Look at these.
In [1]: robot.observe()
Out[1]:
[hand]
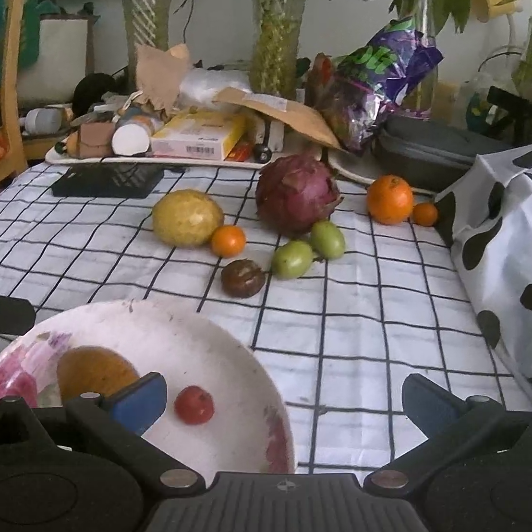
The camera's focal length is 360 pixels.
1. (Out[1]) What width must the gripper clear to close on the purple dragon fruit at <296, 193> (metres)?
0.077 m.
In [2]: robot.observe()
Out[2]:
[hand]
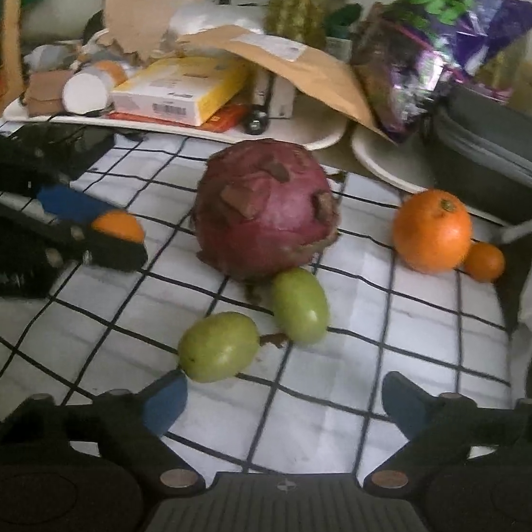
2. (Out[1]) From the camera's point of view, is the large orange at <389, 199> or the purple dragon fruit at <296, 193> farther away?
The large orange.
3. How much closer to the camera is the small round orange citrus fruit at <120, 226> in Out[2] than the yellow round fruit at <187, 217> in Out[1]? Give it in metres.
0.119 m.
